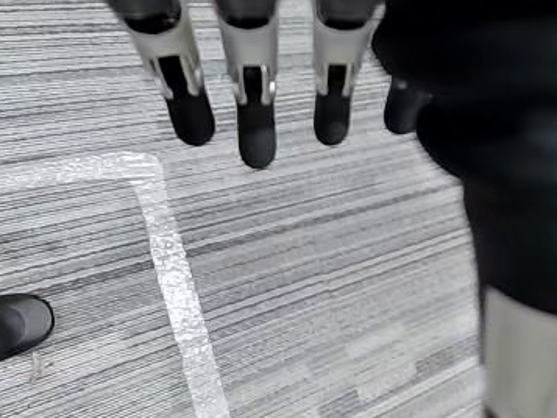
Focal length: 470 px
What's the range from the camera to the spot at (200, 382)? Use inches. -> 22.7 inches from the camera.
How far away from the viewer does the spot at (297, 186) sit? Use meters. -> It's roughly 0.672 meters from the lens.
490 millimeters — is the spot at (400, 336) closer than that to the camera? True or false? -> False.
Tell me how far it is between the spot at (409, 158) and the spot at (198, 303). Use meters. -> approx 0.414 meters
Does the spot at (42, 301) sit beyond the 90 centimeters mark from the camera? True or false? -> False.
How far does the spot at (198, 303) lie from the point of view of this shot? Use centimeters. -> 59.3 centimeters or so.
